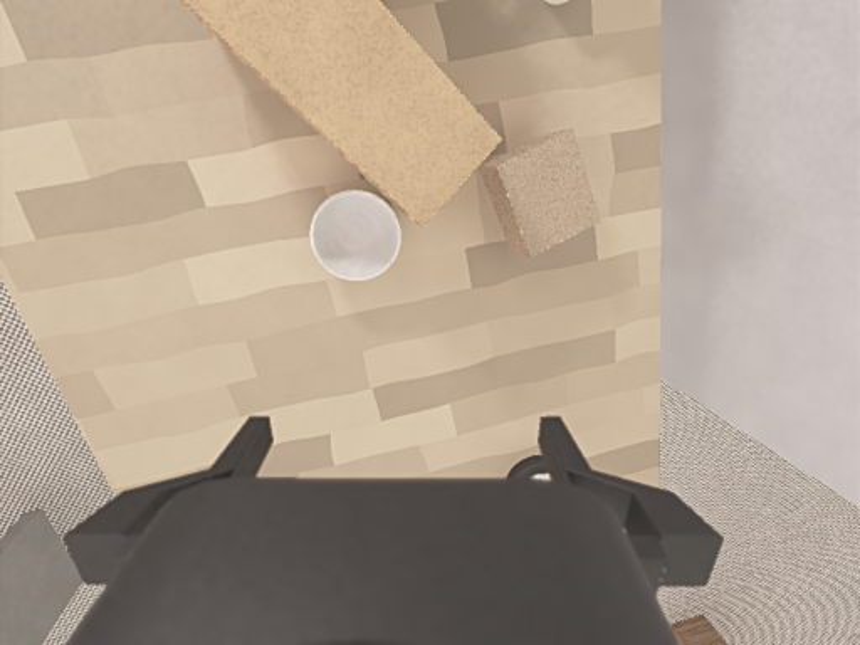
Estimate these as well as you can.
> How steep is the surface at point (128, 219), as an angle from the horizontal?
0°
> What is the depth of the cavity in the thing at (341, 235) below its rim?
1.5 inches
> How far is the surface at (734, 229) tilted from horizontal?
90°
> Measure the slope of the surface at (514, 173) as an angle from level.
0°
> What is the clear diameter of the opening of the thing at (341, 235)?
3.3 inches
